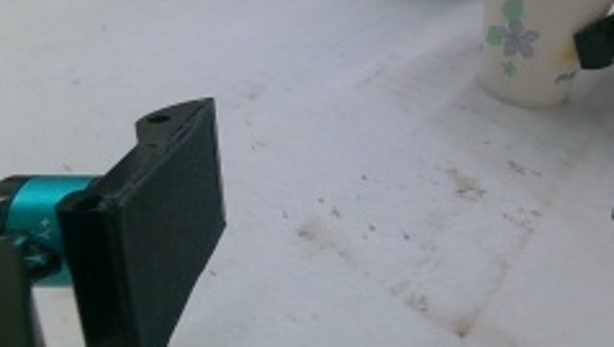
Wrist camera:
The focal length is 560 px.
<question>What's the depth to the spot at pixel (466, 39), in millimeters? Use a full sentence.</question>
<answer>The estimated depth of the spot at pixel (466, 39) from the camera is 358 millimetres.</answer>
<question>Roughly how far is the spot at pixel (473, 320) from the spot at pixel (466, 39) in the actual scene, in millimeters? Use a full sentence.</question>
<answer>The estimated distance from the spot at pixel (466, 39) to the spot at pixel (473, 320) is 222 millimetres.</answer>
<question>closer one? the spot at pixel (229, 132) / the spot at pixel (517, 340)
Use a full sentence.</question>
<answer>When the spot at pixel (229, 132) and the spot at pixel (517, 340) are compared by distance to the camera, the closer is the spot at pixel (517, 340).</answer>
